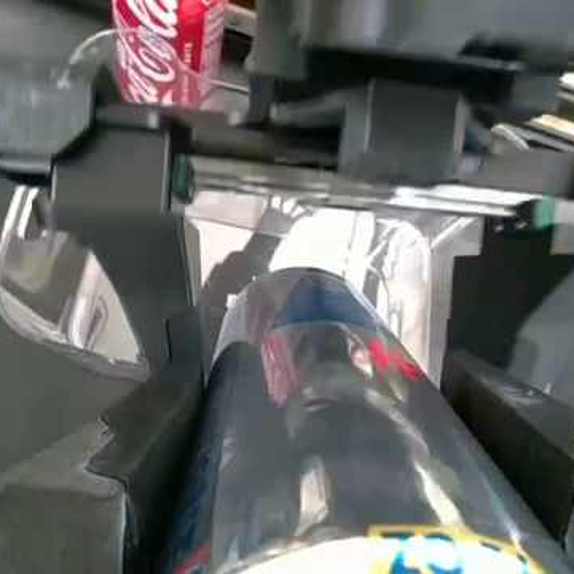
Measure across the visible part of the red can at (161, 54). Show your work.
True span ≈ 5.8 cm
Edges: (118, 54), (219, 54)
Span in pixels = 219 - 118 = 101 px
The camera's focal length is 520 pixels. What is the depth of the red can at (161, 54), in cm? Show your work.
Depth = focal length × true span / span in pixels = 520 × 5.8 / 101 = 29.9 cm
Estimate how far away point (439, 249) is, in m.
0.374
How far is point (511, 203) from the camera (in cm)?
12.5
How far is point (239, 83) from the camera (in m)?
0.393
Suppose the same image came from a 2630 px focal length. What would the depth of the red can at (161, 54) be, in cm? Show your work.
Depth = focal length × true span / span in pixels = 2630 × 5.8 / 101 = 151.0 cm
